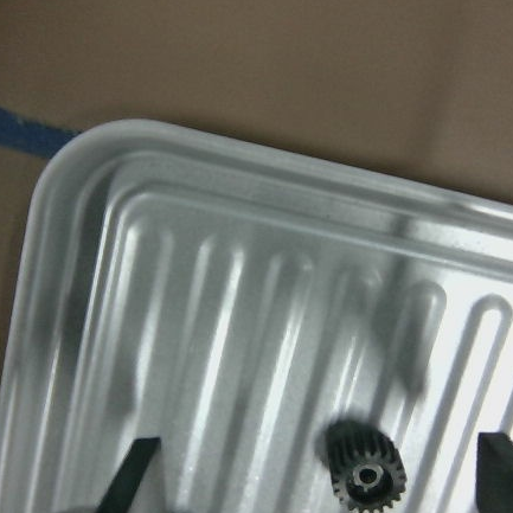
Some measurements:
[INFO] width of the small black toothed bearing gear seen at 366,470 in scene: 2.0 centimeters
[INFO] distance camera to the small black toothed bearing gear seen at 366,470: 15.8 centimeters
